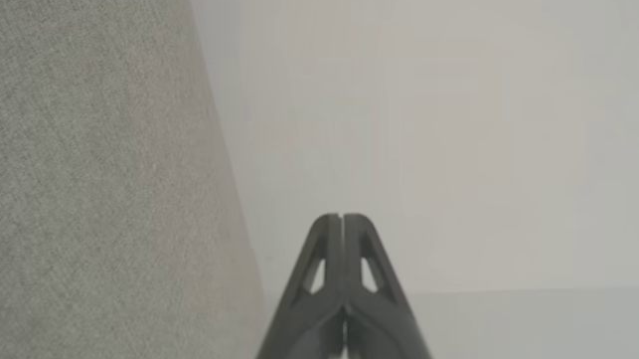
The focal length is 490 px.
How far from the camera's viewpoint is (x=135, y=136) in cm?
26.9

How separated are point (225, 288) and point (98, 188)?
0.644 ft

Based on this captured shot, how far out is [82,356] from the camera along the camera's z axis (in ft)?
0.725

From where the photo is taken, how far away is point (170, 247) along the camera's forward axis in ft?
0.998

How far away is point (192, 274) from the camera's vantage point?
338 millimetres

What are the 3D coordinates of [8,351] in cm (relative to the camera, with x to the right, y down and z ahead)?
(-11.1, 6.1, 18.2)

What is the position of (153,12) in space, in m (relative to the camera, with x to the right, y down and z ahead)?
(-0.102, -0.103, 0.299)

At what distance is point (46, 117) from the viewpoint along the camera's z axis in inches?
7.95

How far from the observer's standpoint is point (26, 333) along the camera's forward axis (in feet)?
0.625

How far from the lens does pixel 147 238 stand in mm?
277

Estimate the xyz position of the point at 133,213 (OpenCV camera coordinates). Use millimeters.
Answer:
(-98, 18, 265)

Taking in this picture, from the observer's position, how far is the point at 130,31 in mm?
269

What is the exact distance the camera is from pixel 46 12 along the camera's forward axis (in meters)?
0.203
